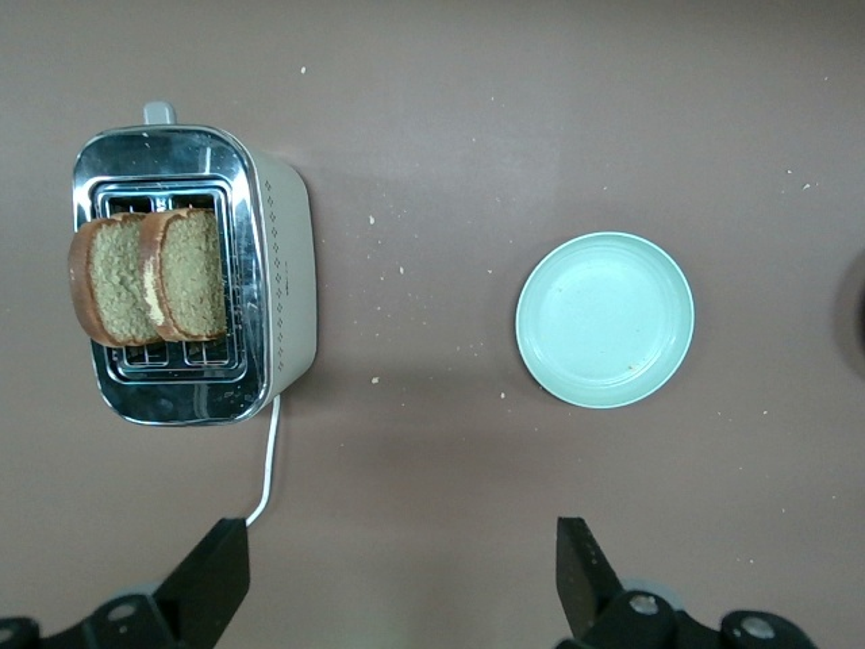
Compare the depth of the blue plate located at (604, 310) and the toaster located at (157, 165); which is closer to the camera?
The toaster
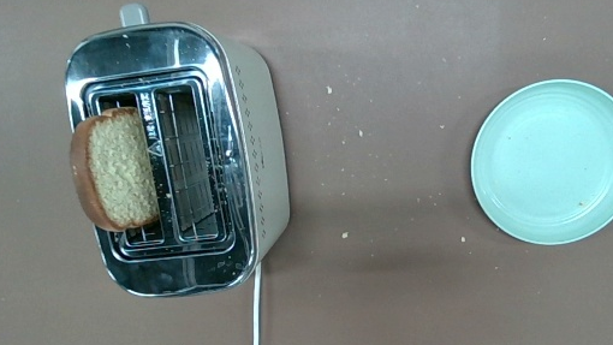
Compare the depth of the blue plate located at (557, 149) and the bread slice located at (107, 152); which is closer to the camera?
The bread slice
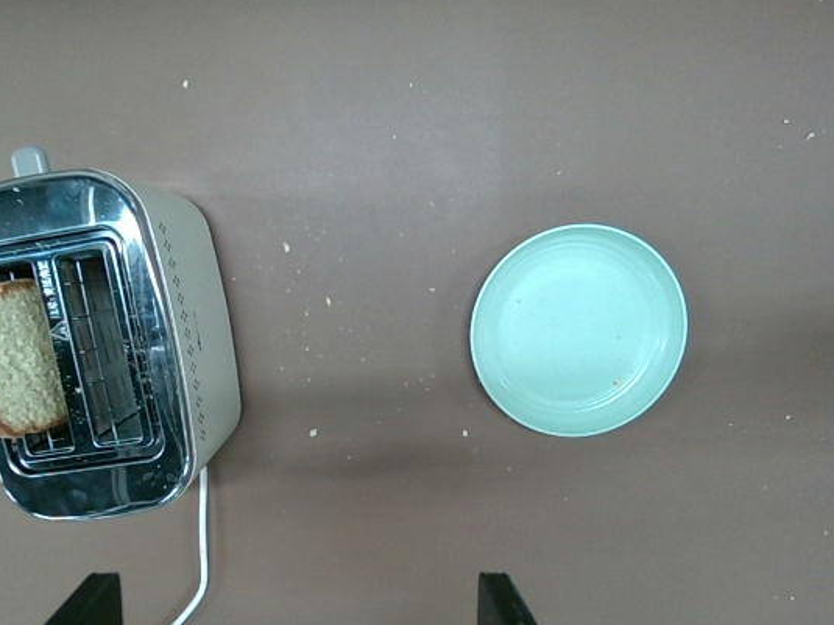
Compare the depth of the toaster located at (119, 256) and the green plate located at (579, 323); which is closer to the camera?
The toaster
